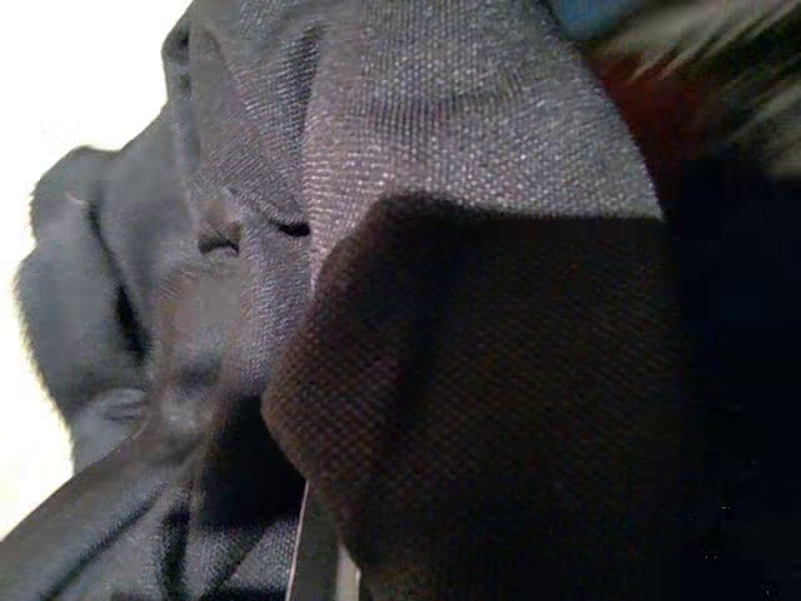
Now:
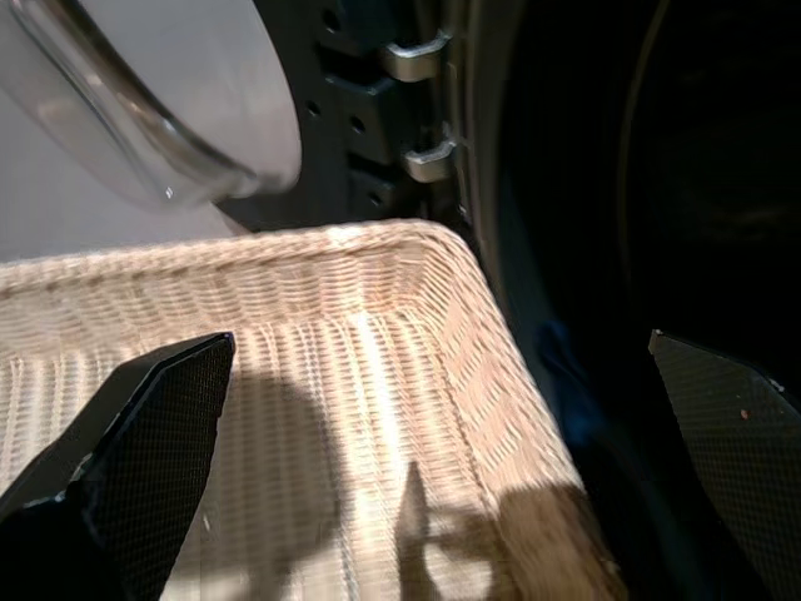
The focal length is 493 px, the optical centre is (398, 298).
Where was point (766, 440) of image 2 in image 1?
on the gripper
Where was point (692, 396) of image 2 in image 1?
on the gripper
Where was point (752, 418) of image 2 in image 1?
on the gripper
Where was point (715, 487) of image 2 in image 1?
on the gripper
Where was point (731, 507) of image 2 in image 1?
on the gripper
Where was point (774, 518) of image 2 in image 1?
on the gripper
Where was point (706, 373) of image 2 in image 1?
on the gripper
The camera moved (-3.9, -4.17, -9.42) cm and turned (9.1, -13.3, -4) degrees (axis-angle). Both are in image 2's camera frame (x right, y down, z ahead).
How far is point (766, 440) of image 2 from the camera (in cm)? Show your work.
Match in image 1: it moves with the camera, so can't triangulate
Estimated depth ≈ 7.4 cm
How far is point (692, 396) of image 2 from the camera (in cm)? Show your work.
Match in image 1: it moves with the camera, so can't triangulate
Estimated depth ≈ 9.0 cm
